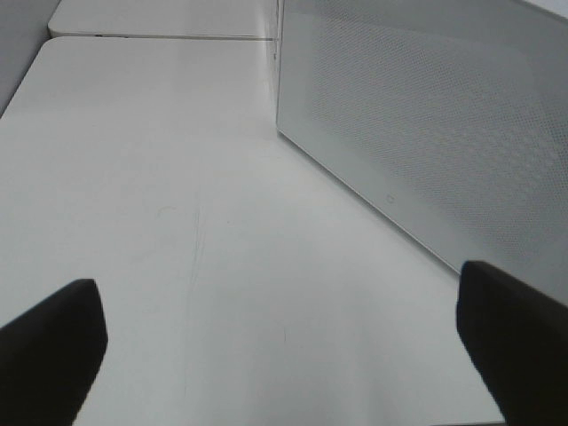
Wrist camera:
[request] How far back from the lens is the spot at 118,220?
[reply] It's about 45.3 cm away.
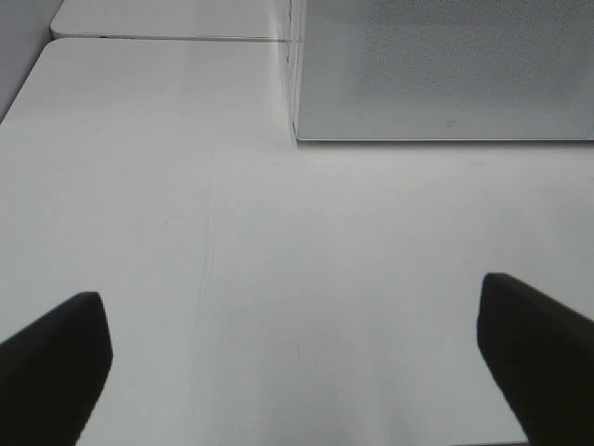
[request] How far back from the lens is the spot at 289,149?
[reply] It's about 54.4 cm away.
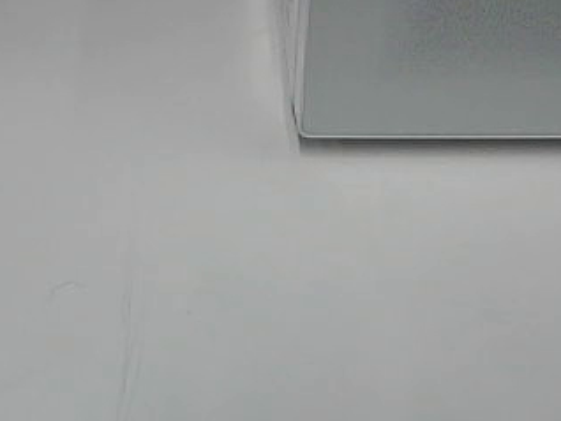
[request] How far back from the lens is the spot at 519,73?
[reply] It's about 50.4 cm away.
